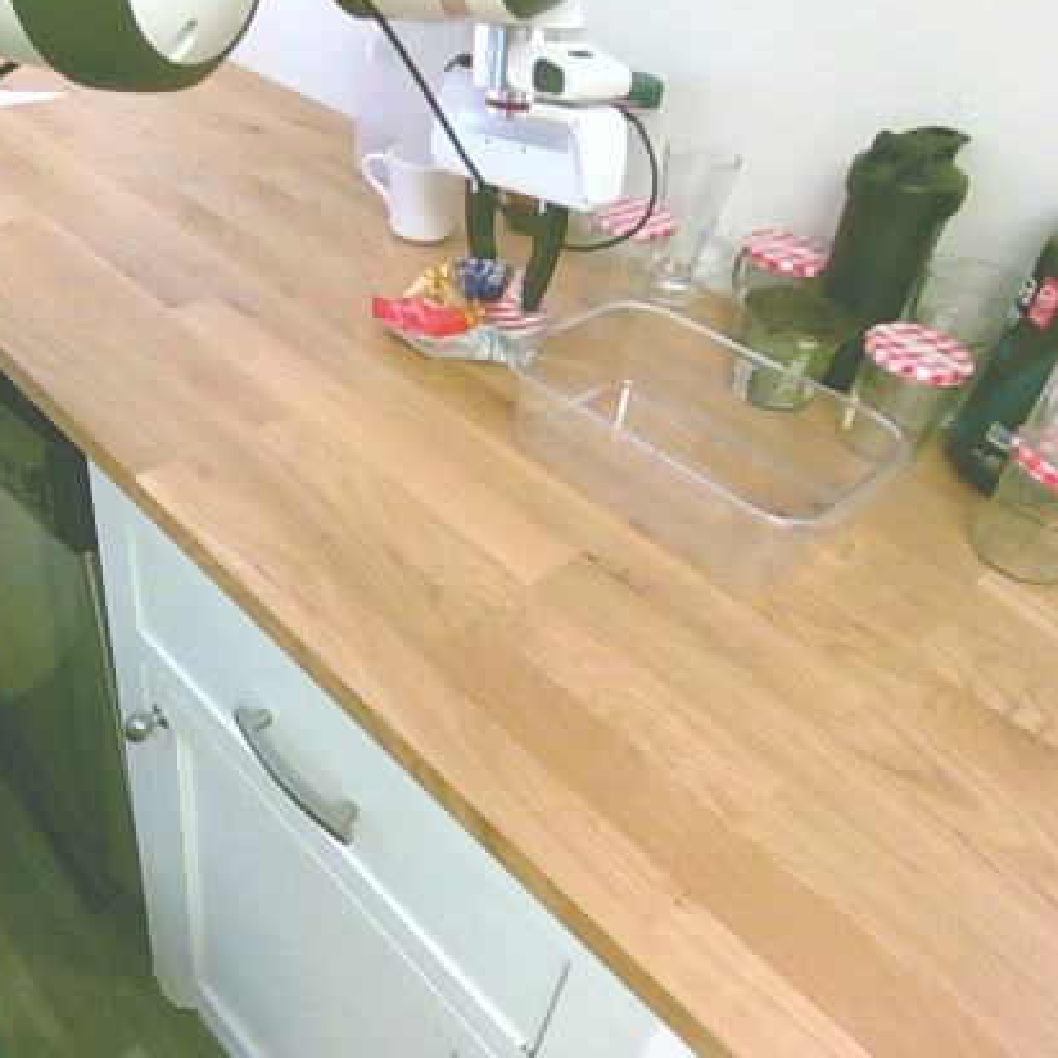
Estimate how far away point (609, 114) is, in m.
0.739
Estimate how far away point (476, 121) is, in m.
0.828
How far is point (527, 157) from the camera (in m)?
0.787
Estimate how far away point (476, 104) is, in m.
0.819
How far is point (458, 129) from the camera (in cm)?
84.5
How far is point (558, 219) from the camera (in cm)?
80.0
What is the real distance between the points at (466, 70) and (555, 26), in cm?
12.2
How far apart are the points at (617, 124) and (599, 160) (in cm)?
3.1
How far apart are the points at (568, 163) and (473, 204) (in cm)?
12.9
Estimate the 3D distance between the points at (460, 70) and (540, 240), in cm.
17.0
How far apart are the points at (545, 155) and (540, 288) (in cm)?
11.2
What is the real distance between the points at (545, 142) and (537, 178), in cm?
2.8
